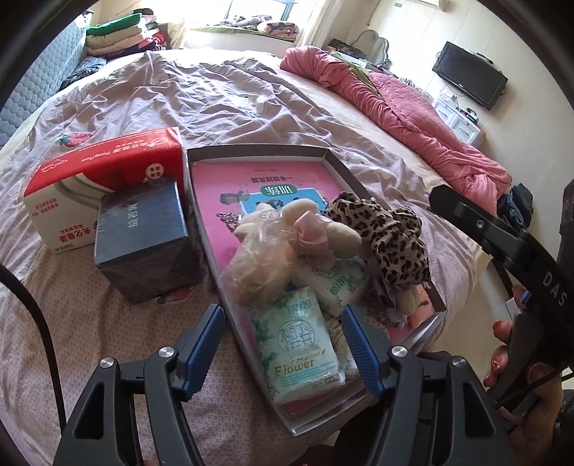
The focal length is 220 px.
The straight-line distance between pixel <352, 211> and the shallow grey box at <345, 169> is 17.7 cm.
Straight-line distance, the leopard-print scrunchie at <391, 232> to the dark blue box at <144, 240>: 17.8 cm.
Checking the shallow grey box at <345, 169> against the leopard-print scrunchie at <391, 232>, the one with less depth is the leopard-print scrunchie.
Checking the dark blue box at <144, 240> against pixel <295, 233>, the one with less depth is the dark blue box at <144, 240>.
The camera sees pixel <146, 351> at a depth of 13.9 cm.
Measured in 3D, the distance from pixel <295, 233> to pixel <146, 351> is 15.3 cm.
